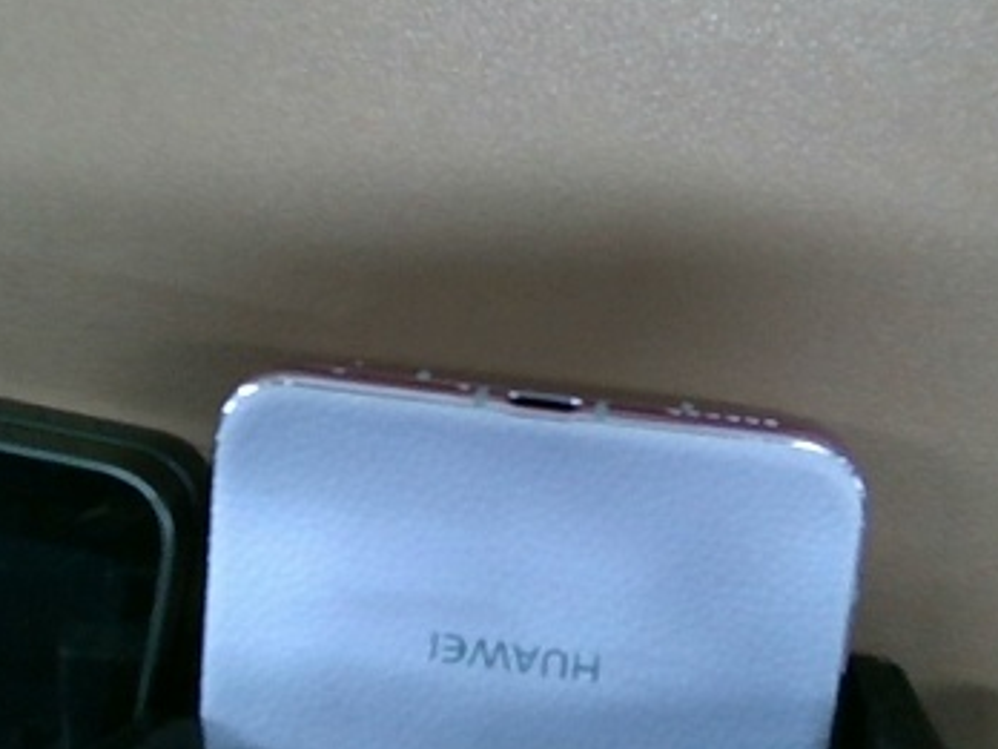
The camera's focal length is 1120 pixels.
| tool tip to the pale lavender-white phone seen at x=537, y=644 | 4.5cm. |
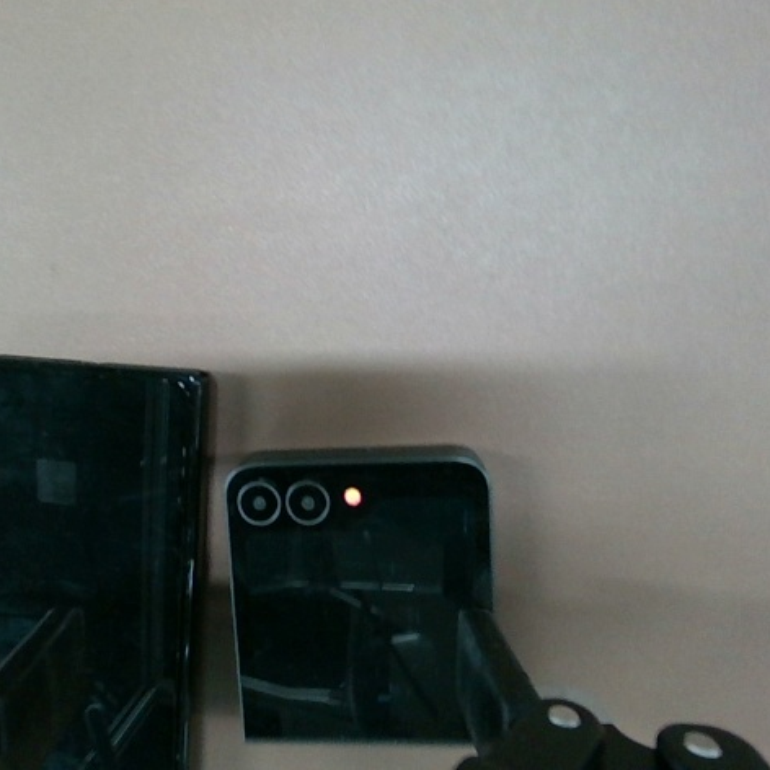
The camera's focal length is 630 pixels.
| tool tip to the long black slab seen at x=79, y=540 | 6.2cm. |
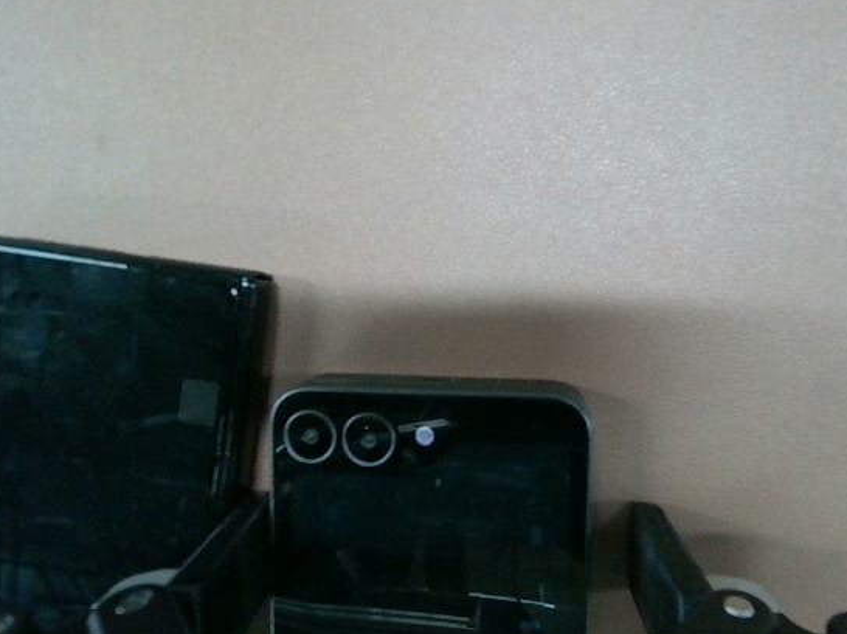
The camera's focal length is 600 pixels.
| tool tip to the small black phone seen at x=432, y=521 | 3.9cm. |
